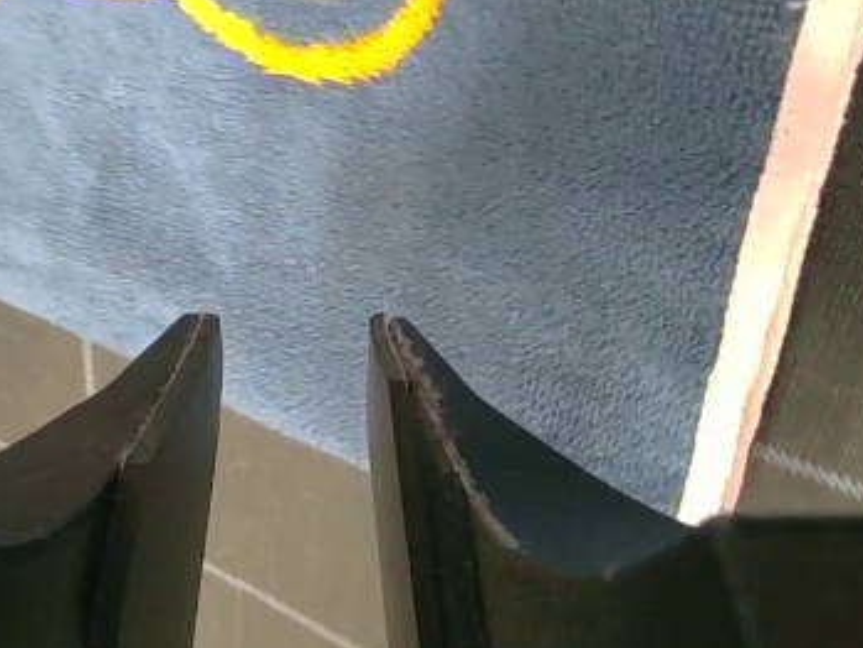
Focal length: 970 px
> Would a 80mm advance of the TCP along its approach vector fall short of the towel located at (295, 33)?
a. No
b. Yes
a
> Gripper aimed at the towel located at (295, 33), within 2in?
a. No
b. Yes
b
